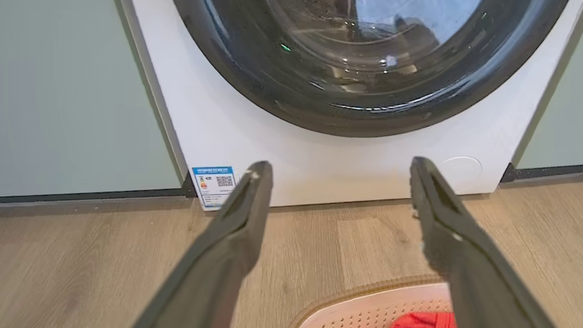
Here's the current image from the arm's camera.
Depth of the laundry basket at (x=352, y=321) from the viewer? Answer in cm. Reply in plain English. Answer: The laundry basket at (x=352, y=321) sits 47.9 cm from the camera.
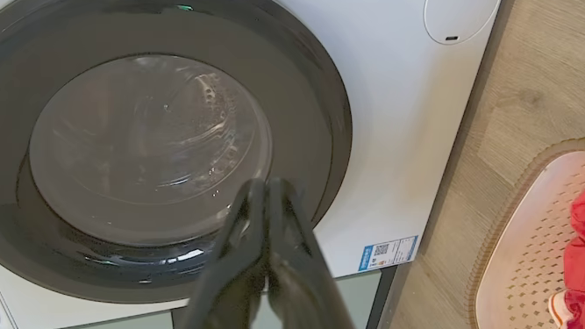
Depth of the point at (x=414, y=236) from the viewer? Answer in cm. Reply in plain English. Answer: The point at (x=414, y=236) sits 81.7 cm from the camera.
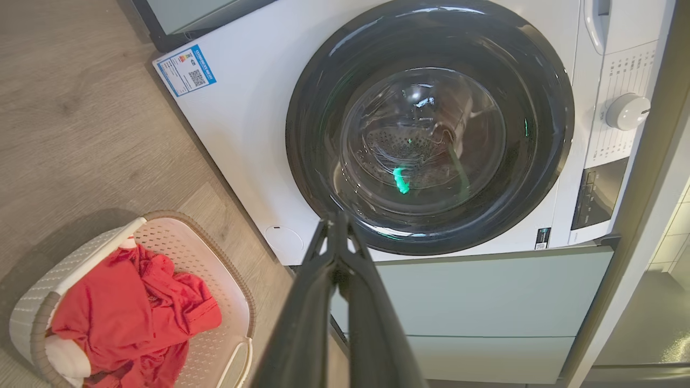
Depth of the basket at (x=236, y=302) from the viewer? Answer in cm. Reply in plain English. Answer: The basket at (x=236, y=302) sits 47.4 cm from the camera.
